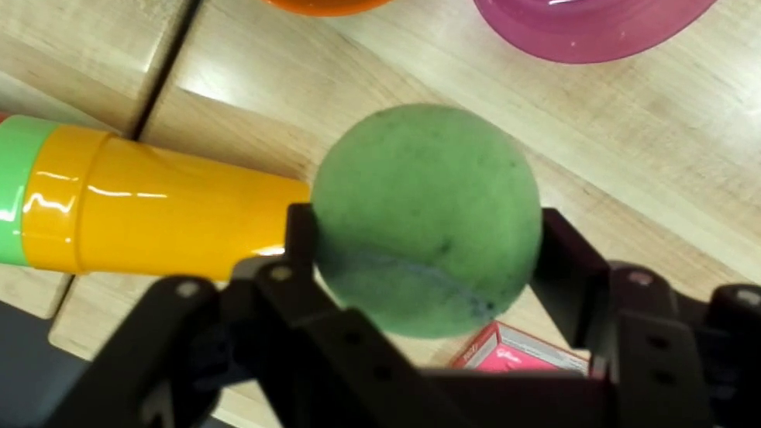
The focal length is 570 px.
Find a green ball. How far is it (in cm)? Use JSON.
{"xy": [427, 205], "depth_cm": 12.6}
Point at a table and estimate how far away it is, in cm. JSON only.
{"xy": [703, 139], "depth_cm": 32.7}
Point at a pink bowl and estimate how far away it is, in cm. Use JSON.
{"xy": [579, 31], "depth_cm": 27.6}
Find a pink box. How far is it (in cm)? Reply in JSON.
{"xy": [517, 357], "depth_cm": 39.4}
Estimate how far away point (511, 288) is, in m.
0.13
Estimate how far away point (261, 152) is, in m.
0.36
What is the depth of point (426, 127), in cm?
13.5
